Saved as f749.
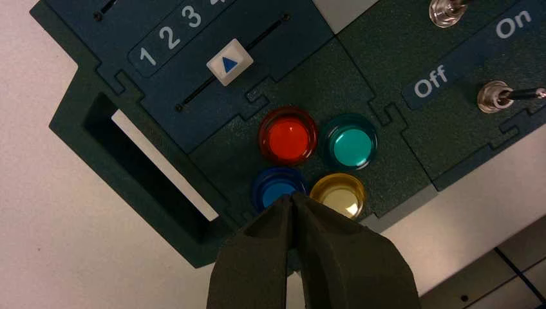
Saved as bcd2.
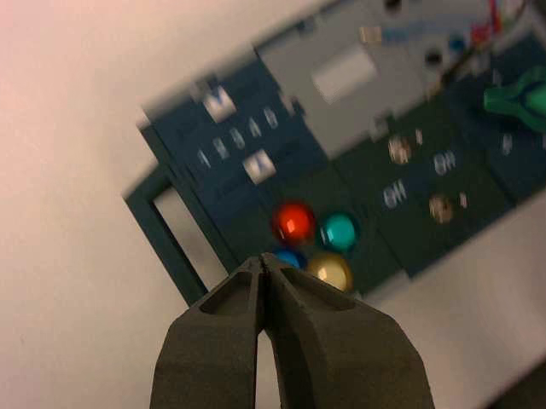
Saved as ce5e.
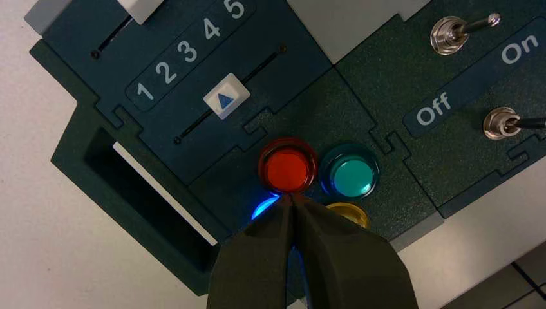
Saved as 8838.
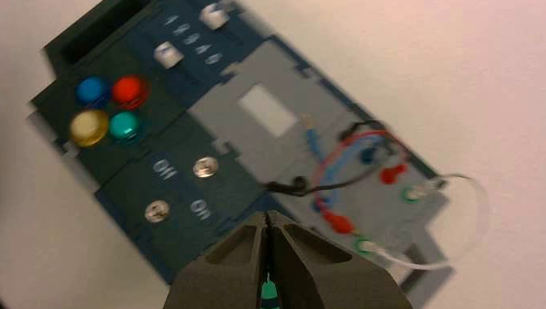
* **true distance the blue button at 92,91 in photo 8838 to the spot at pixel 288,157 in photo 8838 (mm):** 179
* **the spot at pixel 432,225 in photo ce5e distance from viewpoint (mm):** 158
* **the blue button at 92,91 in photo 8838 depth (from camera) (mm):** 288
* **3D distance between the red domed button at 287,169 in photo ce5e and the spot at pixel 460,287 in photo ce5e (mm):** 257
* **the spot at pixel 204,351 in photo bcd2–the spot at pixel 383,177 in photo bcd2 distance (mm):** 238
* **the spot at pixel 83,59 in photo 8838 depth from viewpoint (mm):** 305
